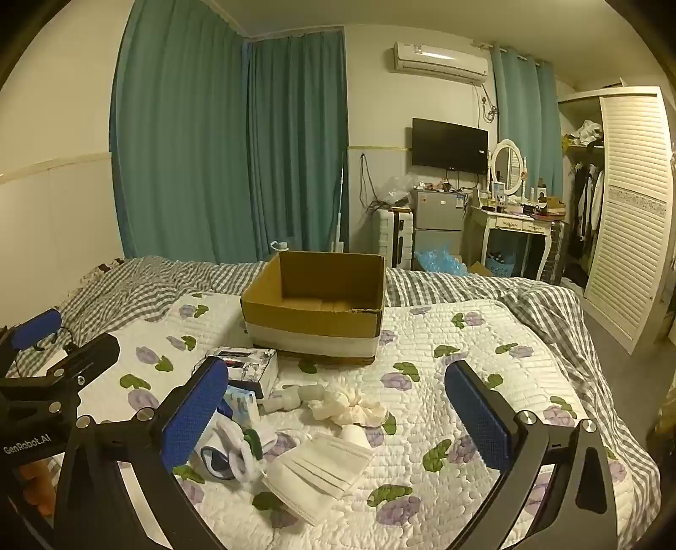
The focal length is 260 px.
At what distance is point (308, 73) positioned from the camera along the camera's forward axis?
1782mm

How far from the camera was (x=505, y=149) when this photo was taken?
177.5cm

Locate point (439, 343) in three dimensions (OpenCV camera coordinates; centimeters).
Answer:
(18.6, 10.7, 43.9)

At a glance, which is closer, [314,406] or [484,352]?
[314,406]

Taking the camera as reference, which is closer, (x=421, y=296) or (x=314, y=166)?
(x=421, y=296)

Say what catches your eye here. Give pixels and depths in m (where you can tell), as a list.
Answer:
- white face mask (317, 470): 0.200 m
- wardrobe (630, 203)
- cream scrunchie (351, 406): 0.305 m
- white bottle (292, 398): 0.323 m

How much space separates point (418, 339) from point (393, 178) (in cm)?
191.4

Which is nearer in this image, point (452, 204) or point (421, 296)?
point (421, 296)

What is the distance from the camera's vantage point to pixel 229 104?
1606 mm

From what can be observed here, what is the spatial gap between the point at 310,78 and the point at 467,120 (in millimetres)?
1465

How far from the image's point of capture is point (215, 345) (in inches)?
17.74

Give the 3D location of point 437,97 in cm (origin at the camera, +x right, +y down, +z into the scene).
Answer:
(89.1, -164.3, 174.4)

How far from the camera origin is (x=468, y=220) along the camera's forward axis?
2.01 m

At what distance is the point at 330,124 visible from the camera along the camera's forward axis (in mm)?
1997

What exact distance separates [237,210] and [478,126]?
227.5cm

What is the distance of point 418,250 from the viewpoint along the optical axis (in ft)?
6.28

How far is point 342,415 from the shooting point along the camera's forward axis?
29.1 cm

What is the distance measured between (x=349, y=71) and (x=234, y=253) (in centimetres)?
191.8
